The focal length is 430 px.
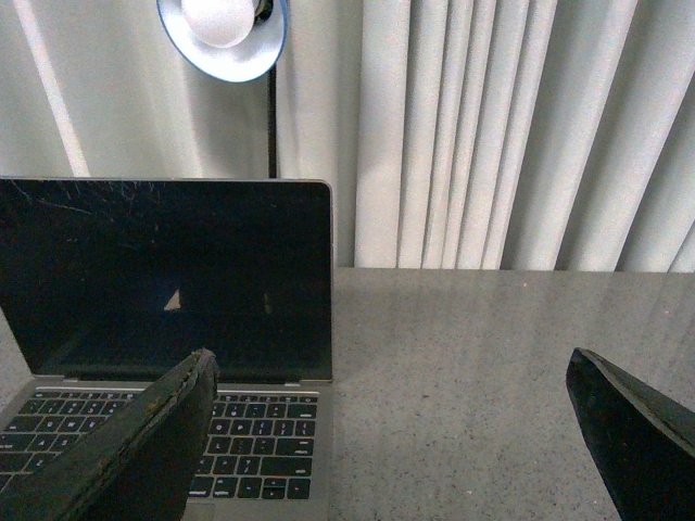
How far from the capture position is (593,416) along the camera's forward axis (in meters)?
0.091

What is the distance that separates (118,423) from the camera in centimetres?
7.1

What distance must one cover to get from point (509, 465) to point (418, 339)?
0.173 metres

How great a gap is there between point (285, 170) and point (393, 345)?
25.8 cm

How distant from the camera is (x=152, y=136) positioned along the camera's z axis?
0.588 metres

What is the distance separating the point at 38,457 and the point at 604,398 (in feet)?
1.420

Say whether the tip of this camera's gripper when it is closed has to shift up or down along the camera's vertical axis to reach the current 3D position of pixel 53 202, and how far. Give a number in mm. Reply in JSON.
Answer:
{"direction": "up", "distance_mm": 72}

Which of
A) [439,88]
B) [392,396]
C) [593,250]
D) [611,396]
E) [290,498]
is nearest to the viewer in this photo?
[611,396]

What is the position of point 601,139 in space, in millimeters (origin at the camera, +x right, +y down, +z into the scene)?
(336, -168, 569)

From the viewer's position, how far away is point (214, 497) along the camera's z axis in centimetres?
32.8

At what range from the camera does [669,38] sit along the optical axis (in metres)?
0.480

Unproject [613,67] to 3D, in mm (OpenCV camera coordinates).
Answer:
(300, -224, 484)

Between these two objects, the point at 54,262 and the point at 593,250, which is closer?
the point at 54,262

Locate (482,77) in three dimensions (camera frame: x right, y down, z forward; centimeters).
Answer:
(15.3, -21.4, 48.7)

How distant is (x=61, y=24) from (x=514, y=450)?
0.637 metres

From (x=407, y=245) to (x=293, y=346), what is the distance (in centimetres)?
27.3

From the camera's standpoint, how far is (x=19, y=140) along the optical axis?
56.4 cm

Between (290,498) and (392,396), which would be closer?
(290,498)

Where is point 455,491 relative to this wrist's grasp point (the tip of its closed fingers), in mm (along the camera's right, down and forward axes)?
(77, 157, 240)

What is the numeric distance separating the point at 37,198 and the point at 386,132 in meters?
0.361

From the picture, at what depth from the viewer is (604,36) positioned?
0.470 m

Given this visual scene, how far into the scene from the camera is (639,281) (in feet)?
2.024

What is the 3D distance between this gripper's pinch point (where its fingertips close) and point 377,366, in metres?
0.373

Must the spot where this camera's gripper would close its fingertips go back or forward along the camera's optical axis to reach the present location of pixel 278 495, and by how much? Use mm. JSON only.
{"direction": "forward", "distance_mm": 230}

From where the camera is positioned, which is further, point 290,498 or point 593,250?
point 593,250

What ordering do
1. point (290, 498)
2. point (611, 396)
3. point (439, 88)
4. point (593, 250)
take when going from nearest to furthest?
point (611, 396), point (290, 498), point (439, 88), point (593, 250)

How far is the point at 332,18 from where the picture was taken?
481 mm
